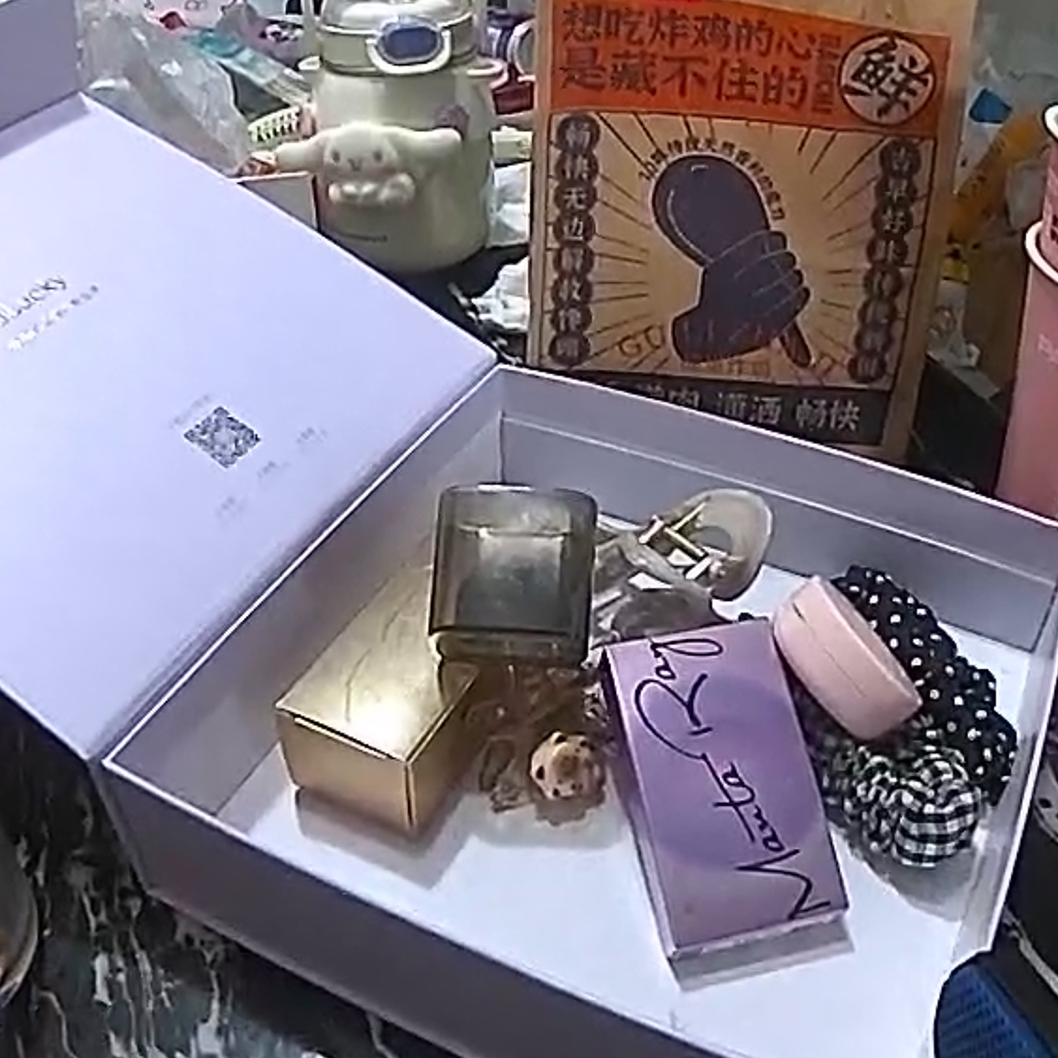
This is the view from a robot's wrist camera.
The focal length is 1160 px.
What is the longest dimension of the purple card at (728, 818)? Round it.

9 centimeters

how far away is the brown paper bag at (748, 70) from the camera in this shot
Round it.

35 centimeters

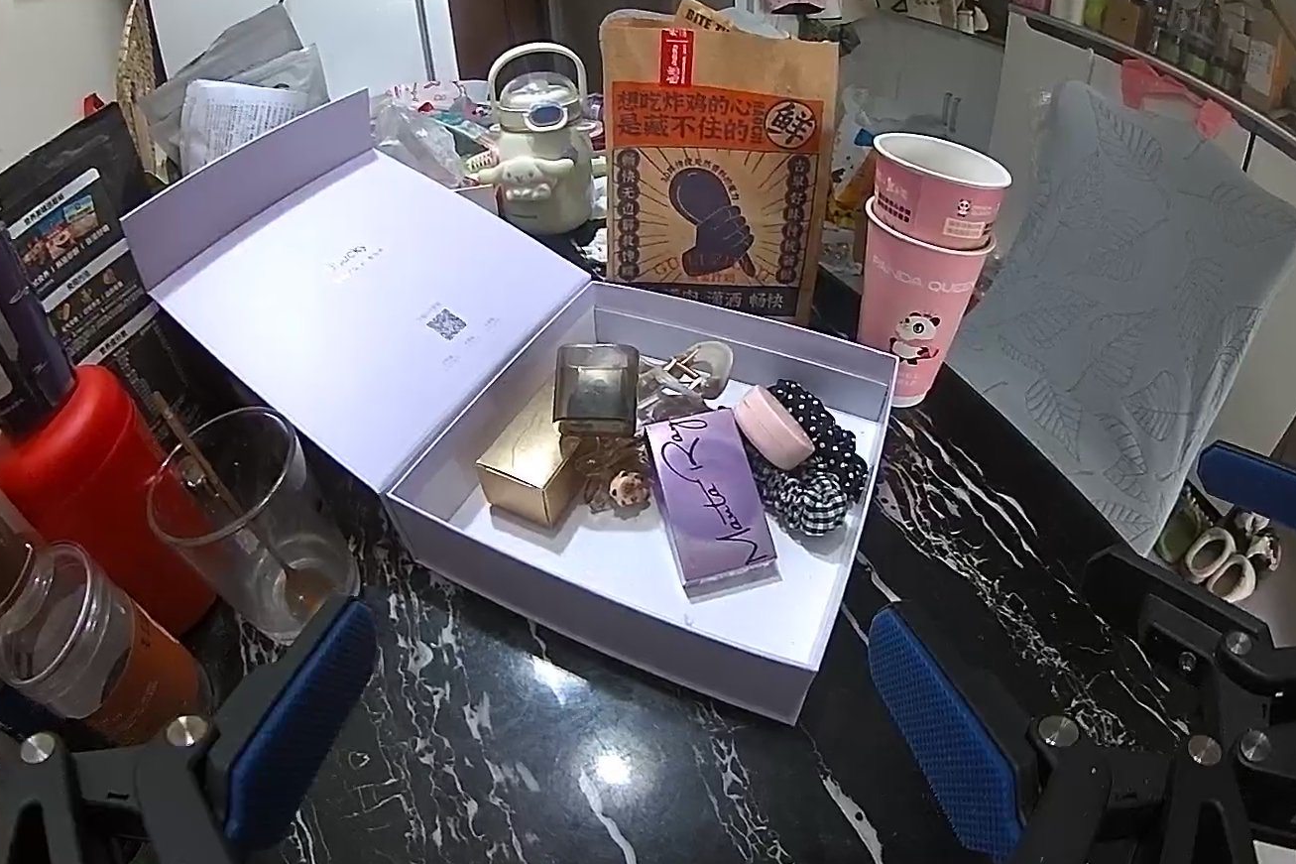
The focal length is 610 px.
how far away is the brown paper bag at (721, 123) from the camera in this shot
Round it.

35 centimeters

